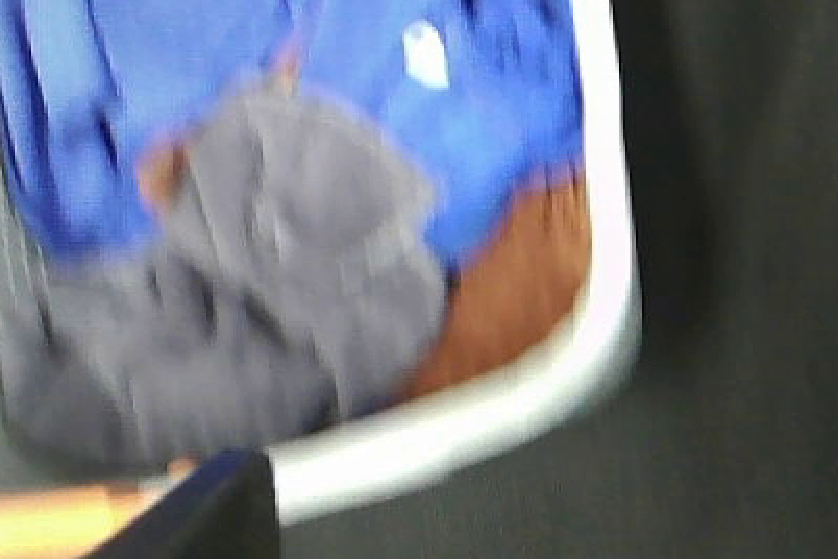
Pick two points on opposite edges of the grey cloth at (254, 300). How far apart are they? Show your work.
Real span ≈ 16.6 cm
Endpoints: (90, 461), (401, 157)
Span in the image = √((401 − 90)² + (461 − 157)²) = 435 px
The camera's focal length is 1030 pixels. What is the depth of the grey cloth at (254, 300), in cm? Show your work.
Distance = focal length × real span ÷ span in the image = 1030 × 16.6 ÷ 435 = 39.3 cm
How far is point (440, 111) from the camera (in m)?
0.402
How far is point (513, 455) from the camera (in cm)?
44.8
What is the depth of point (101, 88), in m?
0.422
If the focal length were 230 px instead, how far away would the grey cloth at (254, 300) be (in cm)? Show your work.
Distance = focal length × real span ÷ span in the image = 230 × 16.6 ÷ 435 = 8.8 cm
